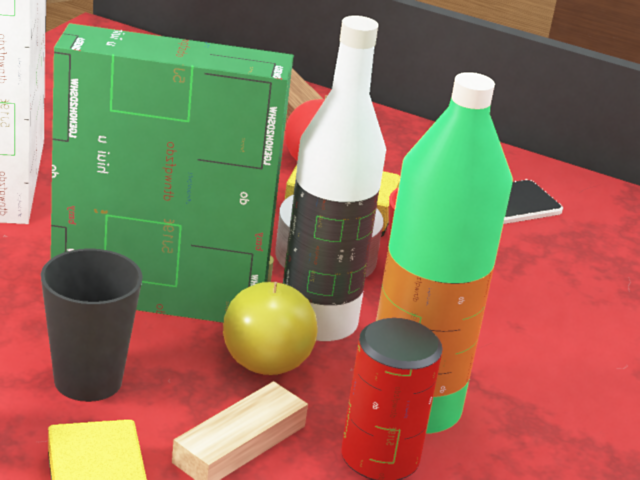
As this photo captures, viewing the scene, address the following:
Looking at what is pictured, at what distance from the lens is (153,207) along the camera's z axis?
120.6 cm

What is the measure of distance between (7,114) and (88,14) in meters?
0.570

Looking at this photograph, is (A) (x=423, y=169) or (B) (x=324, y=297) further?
(B) (x=324, y=297)

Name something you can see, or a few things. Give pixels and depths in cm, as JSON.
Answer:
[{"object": "cup", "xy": [90, 326], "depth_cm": 109.2}, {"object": "can", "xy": [390, 398], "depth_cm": 105.3}]

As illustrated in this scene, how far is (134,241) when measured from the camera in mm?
1226

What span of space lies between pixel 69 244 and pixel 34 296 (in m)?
0.070

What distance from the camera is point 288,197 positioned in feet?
4.702

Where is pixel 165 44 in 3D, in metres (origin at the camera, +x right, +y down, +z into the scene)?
(-0.133, -0.168, 1.163)

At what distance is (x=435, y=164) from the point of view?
1043 millimetres

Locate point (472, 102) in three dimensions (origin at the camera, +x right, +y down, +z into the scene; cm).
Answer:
(11.6, -10.4, 102.9)

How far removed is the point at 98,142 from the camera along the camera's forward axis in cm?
117.7

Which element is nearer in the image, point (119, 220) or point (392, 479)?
point (392, 479)

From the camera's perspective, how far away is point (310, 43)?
5.762 feet

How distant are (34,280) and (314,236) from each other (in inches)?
11.11

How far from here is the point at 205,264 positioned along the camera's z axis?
1232mm

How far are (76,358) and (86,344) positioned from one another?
0.019 m

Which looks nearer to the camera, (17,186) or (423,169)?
(423,169)

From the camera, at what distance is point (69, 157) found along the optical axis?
118.7 centimetres
